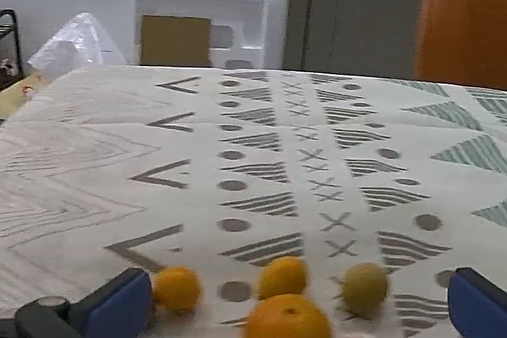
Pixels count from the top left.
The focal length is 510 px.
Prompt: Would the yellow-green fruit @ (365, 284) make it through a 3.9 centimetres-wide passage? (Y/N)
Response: Y.

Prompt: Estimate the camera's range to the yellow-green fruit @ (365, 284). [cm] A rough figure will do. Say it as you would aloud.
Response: Twenty-five centimetres.

